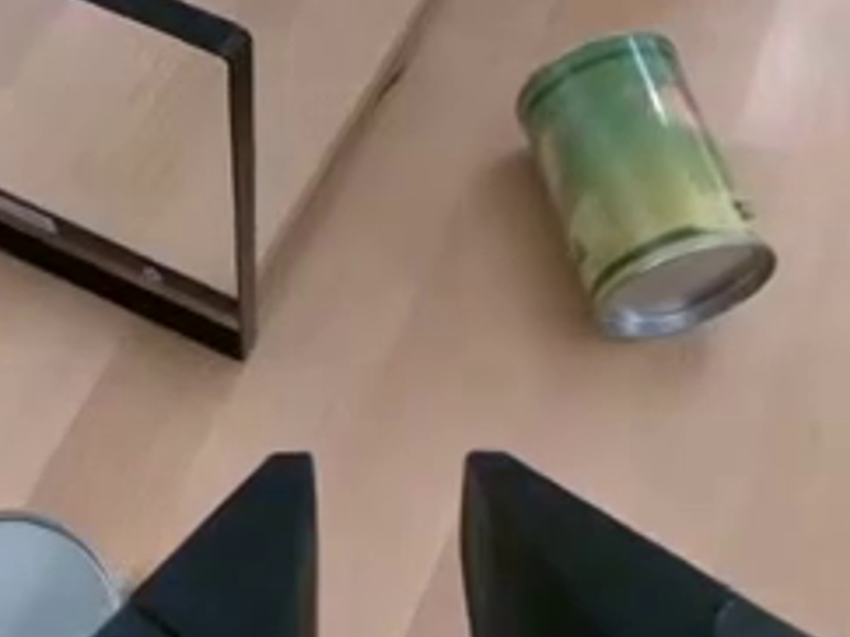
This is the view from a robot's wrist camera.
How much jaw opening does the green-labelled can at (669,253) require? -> About 6.2 cm
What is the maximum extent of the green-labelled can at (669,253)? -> About 11.4 cm
